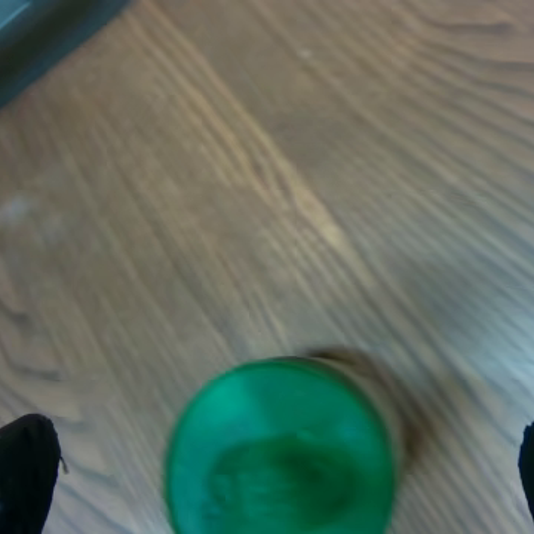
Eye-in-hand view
What's the hand-relative offset to the green ribbed cap seen at (282, 462)?

Left by 0.1 inches, down by 1.2 inches, forward by 0.9 inches

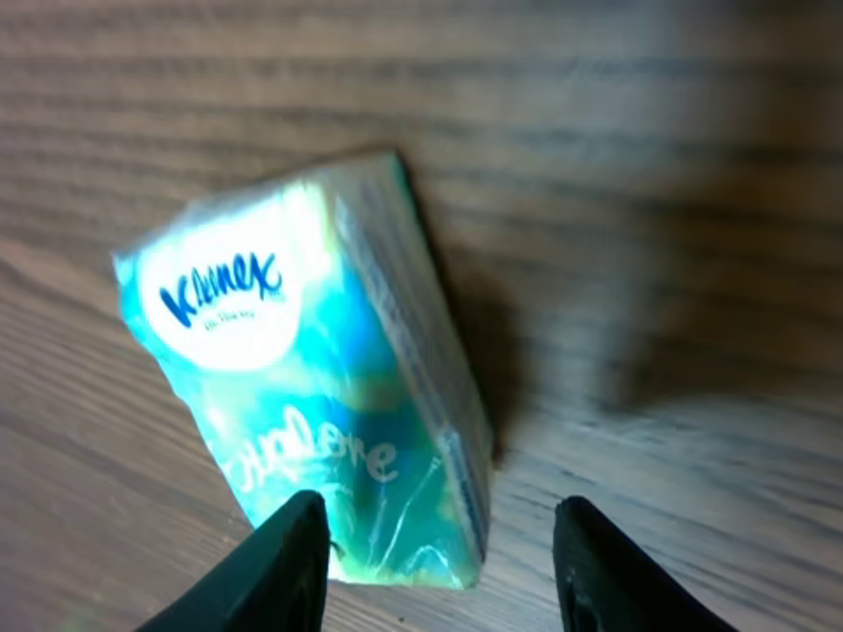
What's the hand-relative offset to the packet seen at (281, 299)?

Left by 1.0 inches, up by 1.5 inches, forward by 0.3 inches

